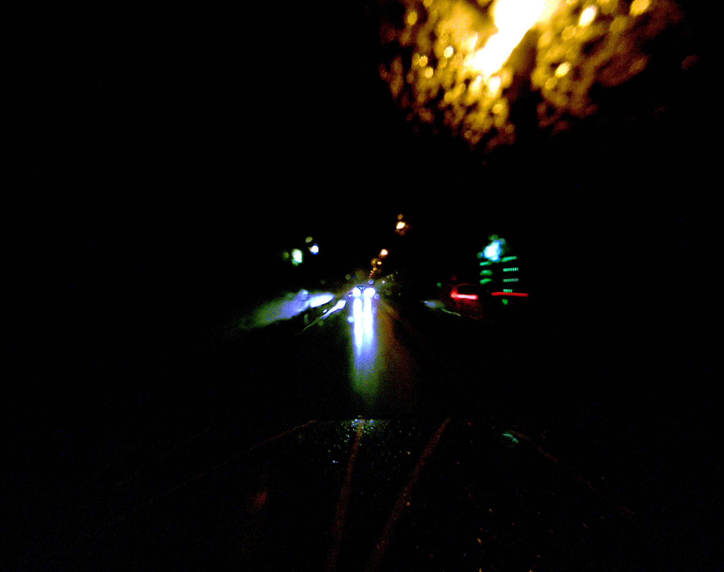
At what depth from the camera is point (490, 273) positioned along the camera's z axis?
1372 cm

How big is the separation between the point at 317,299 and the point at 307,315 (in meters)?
4.71

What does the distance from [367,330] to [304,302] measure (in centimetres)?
677

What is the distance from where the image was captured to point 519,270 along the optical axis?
11.2 metres

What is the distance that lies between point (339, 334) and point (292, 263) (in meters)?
5.44

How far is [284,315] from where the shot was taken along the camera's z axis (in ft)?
36.1

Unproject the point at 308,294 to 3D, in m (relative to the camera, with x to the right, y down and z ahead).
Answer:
(-3.53, 0.35, 16.33)

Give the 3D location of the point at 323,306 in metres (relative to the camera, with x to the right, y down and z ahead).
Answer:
(-3.01, 1.36, 19.13)

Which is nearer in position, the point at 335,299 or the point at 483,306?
the point at 483,306

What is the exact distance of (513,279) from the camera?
38.5 feet

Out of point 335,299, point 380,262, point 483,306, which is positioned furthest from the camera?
point 380,262

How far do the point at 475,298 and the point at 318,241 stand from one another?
40.1 ft

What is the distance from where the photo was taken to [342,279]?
40.9 m

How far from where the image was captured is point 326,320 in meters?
12.8

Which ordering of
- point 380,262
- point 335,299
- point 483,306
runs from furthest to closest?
point 380,262
point 335,299
point 483,306

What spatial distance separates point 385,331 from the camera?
943 centimetres

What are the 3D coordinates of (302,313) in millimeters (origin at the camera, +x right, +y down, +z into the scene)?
(-3343, 1361, 13877)

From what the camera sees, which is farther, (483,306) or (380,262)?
(380,262)

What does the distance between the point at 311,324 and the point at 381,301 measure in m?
16.5

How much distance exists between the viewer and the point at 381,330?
30.6 feet

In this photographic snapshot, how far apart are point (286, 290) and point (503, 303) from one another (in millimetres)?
9241

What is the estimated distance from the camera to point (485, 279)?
14.5 metres
